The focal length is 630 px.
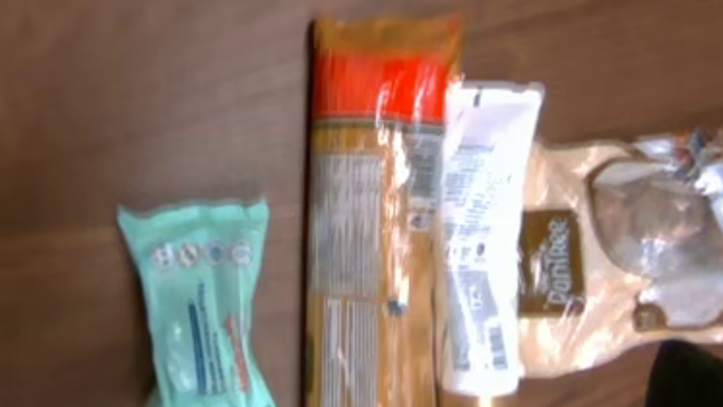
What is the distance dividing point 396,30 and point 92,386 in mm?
278

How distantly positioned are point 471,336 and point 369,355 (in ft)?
0.205

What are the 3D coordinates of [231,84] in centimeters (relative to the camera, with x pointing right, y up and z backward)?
(-8.0, 7.3, -37.8)

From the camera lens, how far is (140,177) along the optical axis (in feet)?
1.196

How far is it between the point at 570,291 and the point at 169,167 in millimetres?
266

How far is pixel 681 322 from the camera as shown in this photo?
17.65 inches

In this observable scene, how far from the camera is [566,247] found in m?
0.422

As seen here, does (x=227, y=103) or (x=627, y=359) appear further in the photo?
(x=627, y=359)

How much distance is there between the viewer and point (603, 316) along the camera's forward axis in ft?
1.424

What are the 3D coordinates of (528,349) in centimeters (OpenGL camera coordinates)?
(10.8, -9.5, -43.4)

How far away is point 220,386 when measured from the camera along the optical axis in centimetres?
35.3

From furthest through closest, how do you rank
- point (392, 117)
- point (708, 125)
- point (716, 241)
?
point (708, 125)
point (716, 241)
point (392, 117)

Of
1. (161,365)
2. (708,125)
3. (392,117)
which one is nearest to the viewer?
(161,365)

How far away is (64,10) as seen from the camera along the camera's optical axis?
1.141ft

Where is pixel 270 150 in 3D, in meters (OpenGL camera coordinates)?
(-0.057, 0.033, -0.387)

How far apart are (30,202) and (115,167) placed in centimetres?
5.1

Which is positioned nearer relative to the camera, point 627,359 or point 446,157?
point 446,157

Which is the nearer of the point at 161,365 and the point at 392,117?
the point at 161,365

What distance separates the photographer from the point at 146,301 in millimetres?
343

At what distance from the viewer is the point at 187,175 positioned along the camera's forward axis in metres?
0.372

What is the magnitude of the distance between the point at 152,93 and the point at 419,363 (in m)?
0.223

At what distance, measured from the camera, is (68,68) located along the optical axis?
35.0cm

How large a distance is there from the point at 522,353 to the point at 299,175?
190 mm
